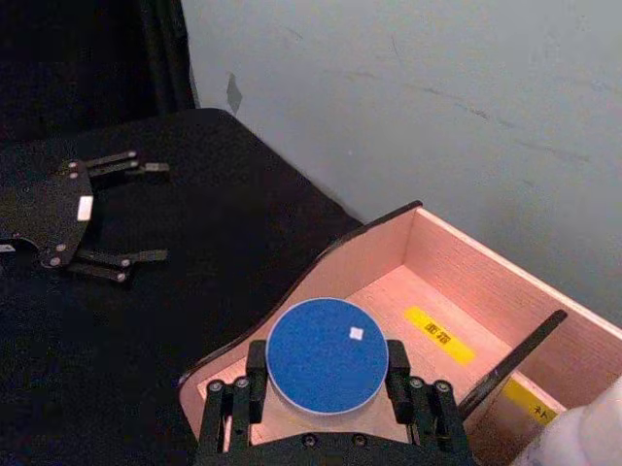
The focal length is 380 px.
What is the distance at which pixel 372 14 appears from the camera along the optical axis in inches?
13.59

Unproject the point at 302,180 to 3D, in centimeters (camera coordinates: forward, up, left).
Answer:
(55.0, 7.6, 0.9)

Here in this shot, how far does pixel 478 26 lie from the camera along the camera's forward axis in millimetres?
267

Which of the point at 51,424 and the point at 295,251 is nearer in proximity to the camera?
the point at 51,424

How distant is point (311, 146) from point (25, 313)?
37.2 centimetres

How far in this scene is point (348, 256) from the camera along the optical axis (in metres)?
0.244

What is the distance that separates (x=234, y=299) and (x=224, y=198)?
179mm

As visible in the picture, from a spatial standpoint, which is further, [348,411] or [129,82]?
[129,82]

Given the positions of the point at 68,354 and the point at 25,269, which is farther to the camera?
the point at 25,269

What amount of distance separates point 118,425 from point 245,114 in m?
0.530

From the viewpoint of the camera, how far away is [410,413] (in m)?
0.135

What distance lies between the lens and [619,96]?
8.41 inches

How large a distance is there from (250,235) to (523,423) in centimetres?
33.2

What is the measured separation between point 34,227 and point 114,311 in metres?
0.138

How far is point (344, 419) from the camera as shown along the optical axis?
0.140 meters

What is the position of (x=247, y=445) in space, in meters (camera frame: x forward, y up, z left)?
(0.115, -0.064, 0.019)

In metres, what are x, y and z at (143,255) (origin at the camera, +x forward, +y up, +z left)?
(0.256, -0.015, 0.111)

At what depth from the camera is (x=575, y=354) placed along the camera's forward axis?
0.673 feet

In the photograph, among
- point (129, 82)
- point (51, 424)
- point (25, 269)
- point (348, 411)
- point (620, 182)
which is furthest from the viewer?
point (129, 82)

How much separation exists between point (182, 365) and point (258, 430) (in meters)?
0.144

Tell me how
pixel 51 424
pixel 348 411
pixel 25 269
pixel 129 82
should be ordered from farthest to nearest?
pixel 129 82 > pixel 25 269 > pixel 51 424 > pixel 348 411

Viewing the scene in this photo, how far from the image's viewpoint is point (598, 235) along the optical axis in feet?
0.816

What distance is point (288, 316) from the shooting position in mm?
157
